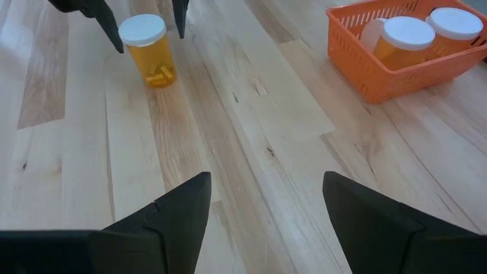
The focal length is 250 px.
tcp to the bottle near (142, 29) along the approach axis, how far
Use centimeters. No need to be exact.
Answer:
16cm
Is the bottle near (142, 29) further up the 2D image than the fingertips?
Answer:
yes
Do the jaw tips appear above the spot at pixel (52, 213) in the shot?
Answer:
yes
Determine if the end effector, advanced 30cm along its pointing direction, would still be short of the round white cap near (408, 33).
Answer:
no
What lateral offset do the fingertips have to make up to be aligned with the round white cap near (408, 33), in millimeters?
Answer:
144mm to the right
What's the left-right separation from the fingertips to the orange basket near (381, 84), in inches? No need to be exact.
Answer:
5in to the right
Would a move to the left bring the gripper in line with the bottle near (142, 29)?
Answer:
yes
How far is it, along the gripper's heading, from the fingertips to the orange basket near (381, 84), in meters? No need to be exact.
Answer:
0.14m
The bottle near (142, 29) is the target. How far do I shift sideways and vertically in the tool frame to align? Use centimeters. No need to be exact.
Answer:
11cm to the left; 7cm up
